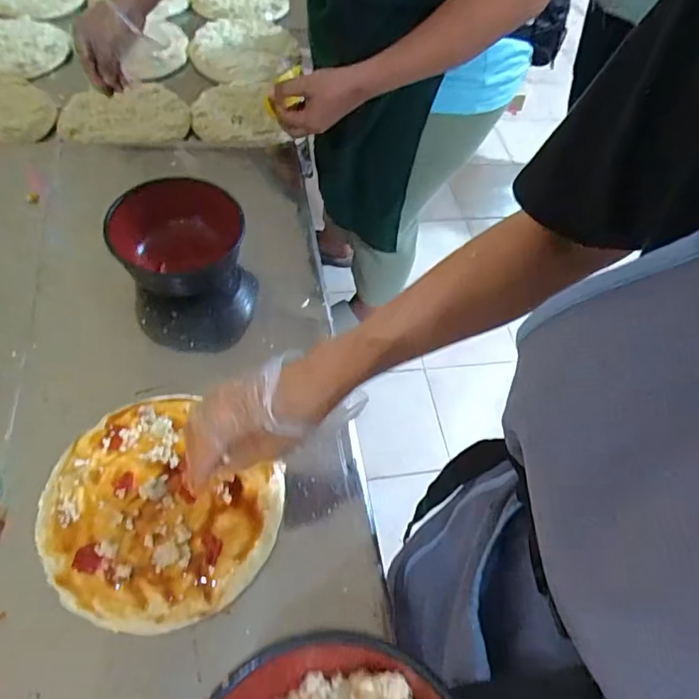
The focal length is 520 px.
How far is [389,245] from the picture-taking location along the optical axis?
1.102m

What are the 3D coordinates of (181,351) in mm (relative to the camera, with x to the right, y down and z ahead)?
(-195, 3, 605)

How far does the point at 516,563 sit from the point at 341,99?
606 millimetres

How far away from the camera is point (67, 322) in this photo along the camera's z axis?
56.4 centimetres

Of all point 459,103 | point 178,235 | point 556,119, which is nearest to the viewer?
point 178,235

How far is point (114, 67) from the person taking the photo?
2.487 feet

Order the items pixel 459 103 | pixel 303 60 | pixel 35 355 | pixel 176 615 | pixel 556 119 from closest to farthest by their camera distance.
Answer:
pixel 176 615
pixel 35 355
pixel 459 103
pixel 303 60
pixel 556 119

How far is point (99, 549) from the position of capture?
1.368 ft

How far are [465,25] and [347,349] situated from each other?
1.577 feet

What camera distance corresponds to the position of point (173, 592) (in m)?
0.411

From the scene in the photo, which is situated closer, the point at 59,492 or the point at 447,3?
the point at 59,492

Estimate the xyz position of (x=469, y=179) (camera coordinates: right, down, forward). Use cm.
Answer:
(47.2, -67.1, 205.3)

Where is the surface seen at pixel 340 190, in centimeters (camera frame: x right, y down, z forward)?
(-1.7, -29.7, 97.1)

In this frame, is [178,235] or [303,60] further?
[303,60]

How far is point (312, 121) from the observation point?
71.8cm

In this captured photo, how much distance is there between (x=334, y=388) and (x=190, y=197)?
1.151 feet

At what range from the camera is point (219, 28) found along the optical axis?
1028 mm

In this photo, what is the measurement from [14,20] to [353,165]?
74.1 centimetres

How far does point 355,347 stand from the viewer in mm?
370

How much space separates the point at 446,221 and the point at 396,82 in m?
1.162

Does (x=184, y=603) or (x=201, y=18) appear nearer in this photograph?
(x=184, y=603)

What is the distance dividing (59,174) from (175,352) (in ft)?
0.920

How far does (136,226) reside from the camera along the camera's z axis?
23.51 inches
